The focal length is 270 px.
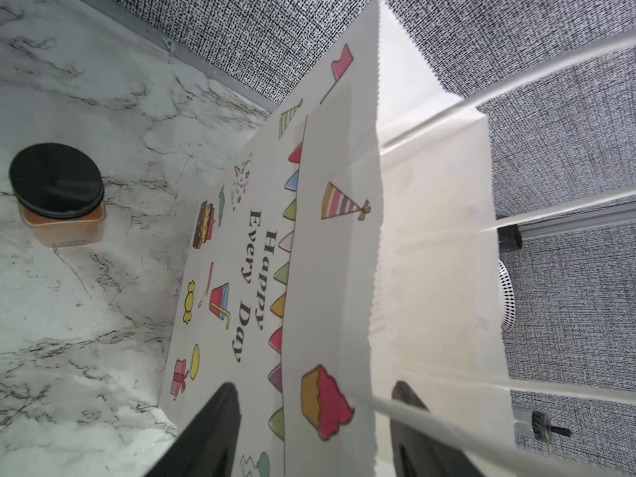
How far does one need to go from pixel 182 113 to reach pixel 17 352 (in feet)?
0.871

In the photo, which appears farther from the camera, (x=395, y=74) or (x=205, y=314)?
(x=205, y=314)

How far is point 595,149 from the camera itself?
54.3 centimetres

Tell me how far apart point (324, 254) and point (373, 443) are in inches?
2.34

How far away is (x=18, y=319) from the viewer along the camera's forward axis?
8.02 inches

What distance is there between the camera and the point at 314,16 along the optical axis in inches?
13.24

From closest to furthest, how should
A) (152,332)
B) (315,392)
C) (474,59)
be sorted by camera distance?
(315,392), (152,332), (474,59)

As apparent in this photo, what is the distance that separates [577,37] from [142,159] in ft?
1.802

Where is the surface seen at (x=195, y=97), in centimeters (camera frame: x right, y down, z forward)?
(-15.5, -16.7, 33.4)

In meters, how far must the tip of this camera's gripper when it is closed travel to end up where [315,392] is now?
0.003

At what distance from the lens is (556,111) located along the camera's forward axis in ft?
1.529

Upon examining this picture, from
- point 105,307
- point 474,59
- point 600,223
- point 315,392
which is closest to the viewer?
point 315,392

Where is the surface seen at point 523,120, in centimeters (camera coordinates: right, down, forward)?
(36.0, -19.4, 48.5)

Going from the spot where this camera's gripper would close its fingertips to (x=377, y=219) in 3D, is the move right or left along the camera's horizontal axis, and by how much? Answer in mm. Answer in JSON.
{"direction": "right", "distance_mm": 23}

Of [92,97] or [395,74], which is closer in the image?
[395,74]

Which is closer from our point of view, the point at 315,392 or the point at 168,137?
the point at 315,392

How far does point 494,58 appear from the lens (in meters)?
0.386

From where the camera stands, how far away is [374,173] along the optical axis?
0.316 ft

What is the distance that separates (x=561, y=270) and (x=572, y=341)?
0.183m

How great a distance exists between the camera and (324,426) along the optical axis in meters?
0.089

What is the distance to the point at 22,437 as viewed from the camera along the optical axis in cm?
19.5

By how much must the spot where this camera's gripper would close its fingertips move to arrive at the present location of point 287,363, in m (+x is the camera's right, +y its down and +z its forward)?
(-0.010, -0.002, 0.017)

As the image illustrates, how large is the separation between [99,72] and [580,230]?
111.0 cm

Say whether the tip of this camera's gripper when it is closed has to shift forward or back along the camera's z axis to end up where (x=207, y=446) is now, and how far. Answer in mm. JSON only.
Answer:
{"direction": "back", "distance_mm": 29}

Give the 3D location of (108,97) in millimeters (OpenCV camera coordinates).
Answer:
(-220, -137, 272)

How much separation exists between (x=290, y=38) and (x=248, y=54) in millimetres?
62

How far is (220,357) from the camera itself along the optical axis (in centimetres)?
16.7
